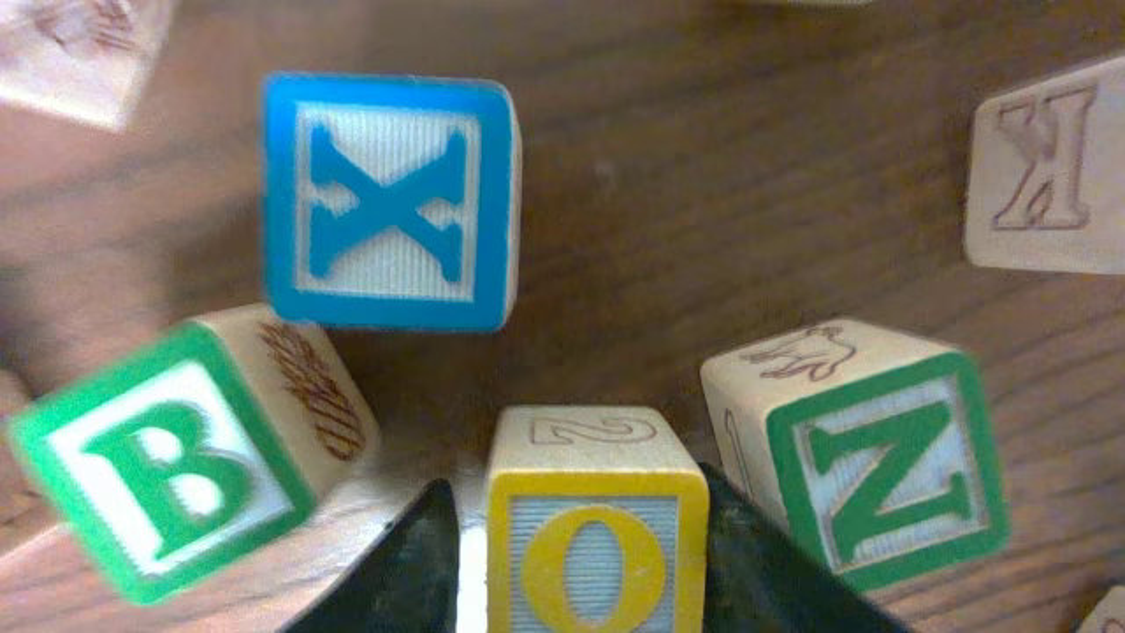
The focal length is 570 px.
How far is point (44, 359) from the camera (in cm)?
10.1
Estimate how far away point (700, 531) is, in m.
0.076
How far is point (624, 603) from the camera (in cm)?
7.7
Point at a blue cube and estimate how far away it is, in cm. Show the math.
Position in the image: (392, 148)
Edge pixels: (266, 199), (518, 206)
Apparent span = √((518 − 266)² + (206 − 199)²) = 252 px
Physical span ≈ 3.1 cm
Distance from the camera = focal length × physical span / apparent span = 570 × 3.1 / 252 = 7.0 cm
